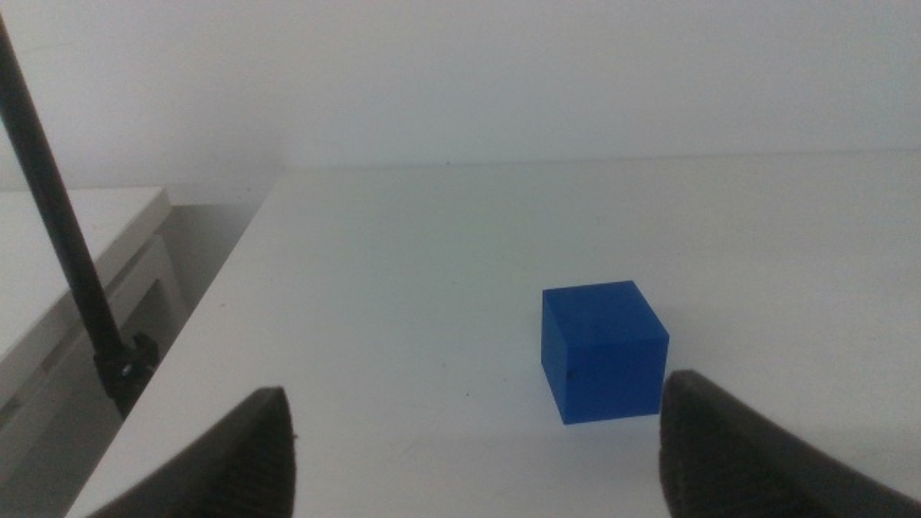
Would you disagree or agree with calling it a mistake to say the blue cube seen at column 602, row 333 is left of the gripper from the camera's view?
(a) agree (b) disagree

(a) agree

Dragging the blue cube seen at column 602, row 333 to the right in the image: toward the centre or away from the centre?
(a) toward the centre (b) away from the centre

(b) away from the centre

